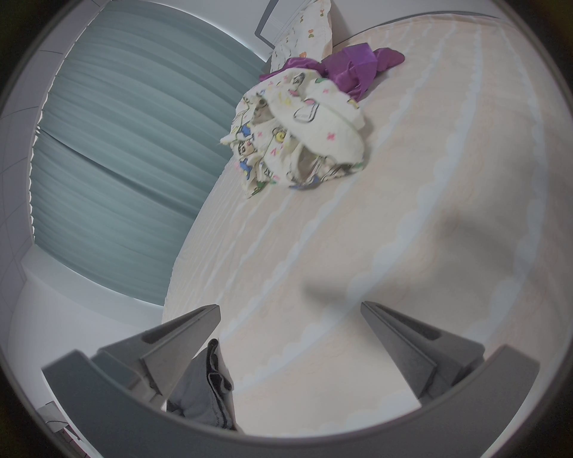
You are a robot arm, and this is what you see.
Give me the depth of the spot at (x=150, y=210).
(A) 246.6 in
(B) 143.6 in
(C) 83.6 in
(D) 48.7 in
(D)
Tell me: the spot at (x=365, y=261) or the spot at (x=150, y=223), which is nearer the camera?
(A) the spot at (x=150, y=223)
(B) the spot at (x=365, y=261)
(B)
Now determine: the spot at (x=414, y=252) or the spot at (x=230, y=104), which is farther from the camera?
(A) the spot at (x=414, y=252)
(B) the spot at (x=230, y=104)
(B)
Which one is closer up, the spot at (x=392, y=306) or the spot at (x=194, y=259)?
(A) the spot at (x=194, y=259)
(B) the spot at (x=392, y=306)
(B)
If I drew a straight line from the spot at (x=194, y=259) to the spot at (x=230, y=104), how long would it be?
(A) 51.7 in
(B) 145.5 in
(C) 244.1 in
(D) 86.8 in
(A)
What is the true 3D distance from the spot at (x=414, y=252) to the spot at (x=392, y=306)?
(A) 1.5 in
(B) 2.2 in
(A)
